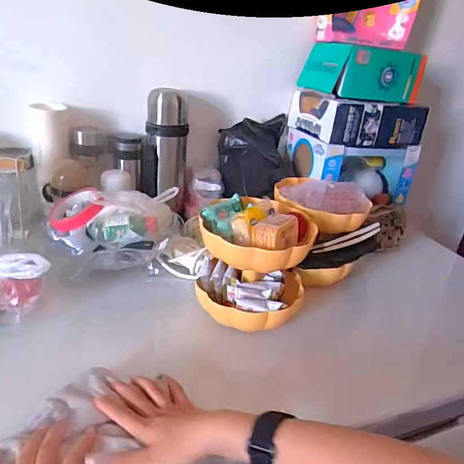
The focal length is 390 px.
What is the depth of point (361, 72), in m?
0.88
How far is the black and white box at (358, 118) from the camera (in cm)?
96.1
